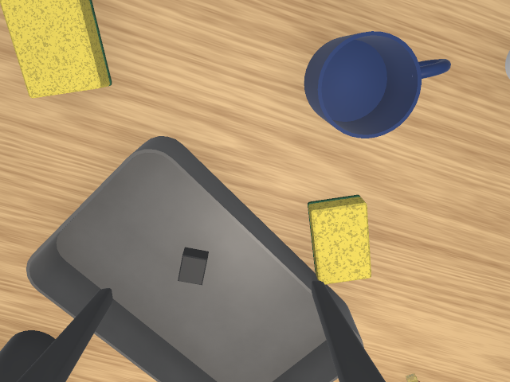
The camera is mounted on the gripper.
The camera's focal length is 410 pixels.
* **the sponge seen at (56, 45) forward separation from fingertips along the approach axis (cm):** 24
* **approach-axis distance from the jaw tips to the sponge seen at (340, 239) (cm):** 26
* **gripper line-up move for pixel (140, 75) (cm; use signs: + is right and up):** [-9, 7]
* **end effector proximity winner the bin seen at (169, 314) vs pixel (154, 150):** pixel (154, 150)
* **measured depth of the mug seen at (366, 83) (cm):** 39
